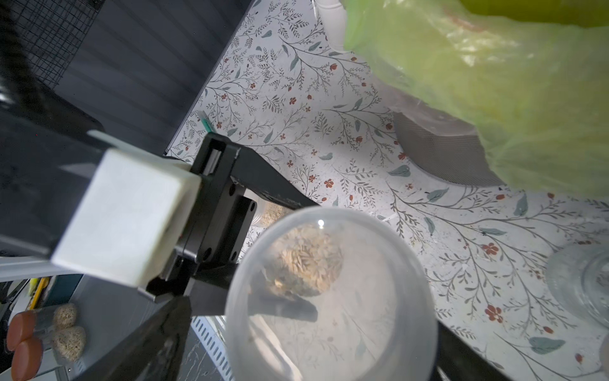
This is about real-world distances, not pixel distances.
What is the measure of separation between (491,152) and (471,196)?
0.226 m

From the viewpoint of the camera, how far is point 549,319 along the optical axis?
0.255 metres

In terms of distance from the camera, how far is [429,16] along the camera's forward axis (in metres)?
0.098

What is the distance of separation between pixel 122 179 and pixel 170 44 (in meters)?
0.655

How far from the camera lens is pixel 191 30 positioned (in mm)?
567

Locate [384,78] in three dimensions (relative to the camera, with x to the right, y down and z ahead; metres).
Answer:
(0.068, -0.077, 0.163)

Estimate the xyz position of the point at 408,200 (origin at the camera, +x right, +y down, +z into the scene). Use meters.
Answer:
(0.181, 0.020, 0.341)

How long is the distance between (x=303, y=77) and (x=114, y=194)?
0.478 metres

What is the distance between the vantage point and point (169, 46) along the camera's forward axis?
548 mm

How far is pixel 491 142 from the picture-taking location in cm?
12.4

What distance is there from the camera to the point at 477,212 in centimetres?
30.2

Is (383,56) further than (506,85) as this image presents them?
Yes

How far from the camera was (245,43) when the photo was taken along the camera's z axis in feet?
1.876

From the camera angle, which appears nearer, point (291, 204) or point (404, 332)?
point (404, 332)

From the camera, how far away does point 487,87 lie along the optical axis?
0.096m

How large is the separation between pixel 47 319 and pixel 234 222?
0.799m

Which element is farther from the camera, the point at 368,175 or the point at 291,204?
the point at 368,175
